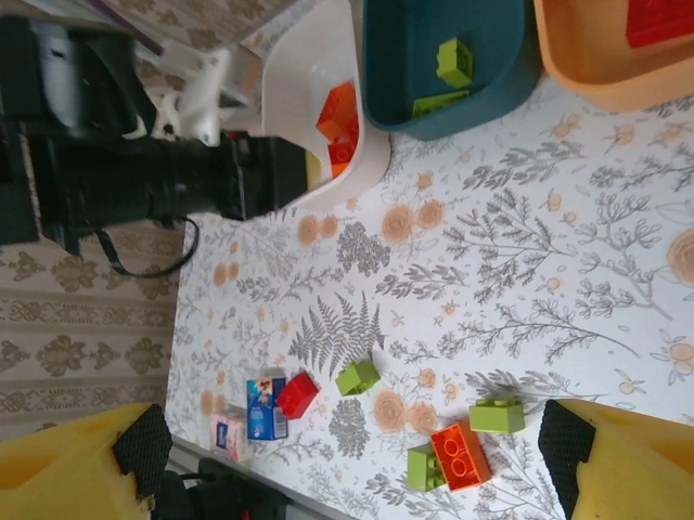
Query: which way do i move the gripper sideways to line up with the orange tub at (589,56)?
Result: Right.
Query: robot gripper, reach the orange tub at (589,56): which vertical image direction?
Result: Up.
Query: Which lateral side of the lime green brick at (492,416), as seen in the photo, are the fingertips on?
Result: Left.
Query: Against the orange tub at (589,56), is the lime green brick at (492,416) down or up in the picture?
Result: Down.
